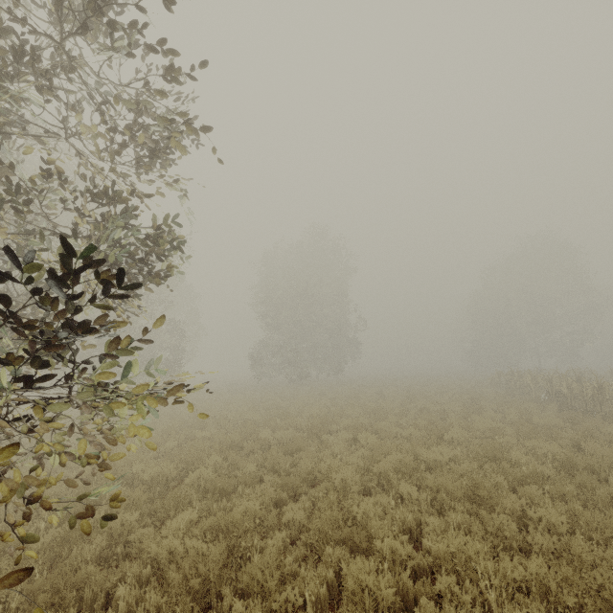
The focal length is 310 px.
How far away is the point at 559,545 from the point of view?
4535 millimetres

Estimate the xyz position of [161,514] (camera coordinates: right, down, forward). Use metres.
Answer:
(-2.60, 3.73, 5.49)

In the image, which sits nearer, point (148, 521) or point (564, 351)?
point (148, 521)

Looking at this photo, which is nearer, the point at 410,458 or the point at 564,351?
the point at 410,458

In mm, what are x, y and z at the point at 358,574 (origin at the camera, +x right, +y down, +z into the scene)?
(589, 3021, 3459)

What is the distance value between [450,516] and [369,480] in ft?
8.20

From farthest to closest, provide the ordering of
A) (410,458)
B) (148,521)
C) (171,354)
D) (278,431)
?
(171,354)
(278,431)
(410,458)
(148,521)

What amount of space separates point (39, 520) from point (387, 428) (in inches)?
375

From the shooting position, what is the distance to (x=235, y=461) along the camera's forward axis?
8.10 metres

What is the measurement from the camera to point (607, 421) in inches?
444

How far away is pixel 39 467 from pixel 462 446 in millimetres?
9820

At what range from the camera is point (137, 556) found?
14.5 ft

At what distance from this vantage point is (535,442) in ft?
28.6

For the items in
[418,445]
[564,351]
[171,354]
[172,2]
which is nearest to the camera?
[172,2]

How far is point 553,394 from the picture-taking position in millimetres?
16391

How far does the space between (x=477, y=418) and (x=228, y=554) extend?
434 inches

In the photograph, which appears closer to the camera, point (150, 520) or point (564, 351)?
point (150, 520)

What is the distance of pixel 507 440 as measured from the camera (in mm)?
9453

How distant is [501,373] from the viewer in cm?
2364
